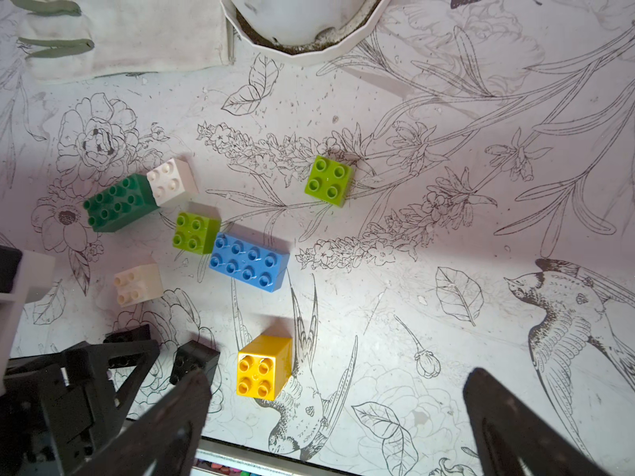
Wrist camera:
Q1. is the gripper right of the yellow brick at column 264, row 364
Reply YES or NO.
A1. YES

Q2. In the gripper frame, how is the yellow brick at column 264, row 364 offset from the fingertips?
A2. left by 2.2 in; down by 3.4 in; forward by 3.0 in

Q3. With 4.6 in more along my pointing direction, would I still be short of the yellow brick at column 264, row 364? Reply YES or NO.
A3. NO

